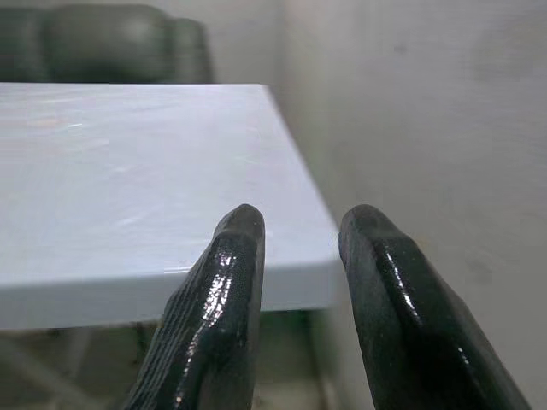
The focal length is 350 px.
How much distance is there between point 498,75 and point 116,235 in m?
0.345

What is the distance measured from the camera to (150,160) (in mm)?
433

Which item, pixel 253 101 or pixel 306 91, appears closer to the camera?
pixel 253 101

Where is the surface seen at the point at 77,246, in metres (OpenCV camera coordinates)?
(-0.155, 0.036, 0.271)

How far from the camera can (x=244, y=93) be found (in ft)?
2.779

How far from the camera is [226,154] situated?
45.6cm

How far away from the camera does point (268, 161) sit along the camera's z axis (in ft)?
1.424

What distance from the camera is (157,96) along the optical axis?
2.846 ft

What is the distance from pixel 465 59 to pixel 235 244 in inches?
13.76

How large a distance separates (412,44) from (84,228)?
42.3 cm

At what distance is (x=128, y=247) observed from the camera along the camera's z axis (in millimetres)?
269

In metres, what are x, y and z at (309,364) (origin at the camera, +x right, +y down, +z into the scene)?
(0.106, 0.467, 0.971)

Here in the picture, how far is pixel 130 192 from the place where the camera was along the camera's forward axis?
0.355 m

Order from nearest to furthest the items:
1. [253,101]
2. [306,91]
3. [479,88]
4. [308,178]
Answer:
[479,88]
[308,178]
[253,101]
[306,91]

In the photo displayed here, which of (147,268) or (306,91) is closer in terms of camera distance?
(147,268)

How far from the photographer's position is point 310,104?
3.374ft

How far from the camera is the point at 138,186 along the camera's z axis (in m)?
0.367

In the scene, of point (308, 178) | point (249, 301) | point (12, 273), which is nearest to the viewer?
point (249, 301)

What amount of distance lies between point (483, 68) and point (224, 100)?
62.5 centimetres

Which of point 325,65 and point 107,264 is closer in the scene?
point 107,264

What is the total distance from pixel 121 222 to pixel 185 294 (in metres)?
0.265

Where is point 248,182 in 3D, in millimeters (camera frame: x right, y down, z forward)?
(-27, -20, 380)

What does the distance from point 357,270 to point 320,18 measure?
99.5 cm
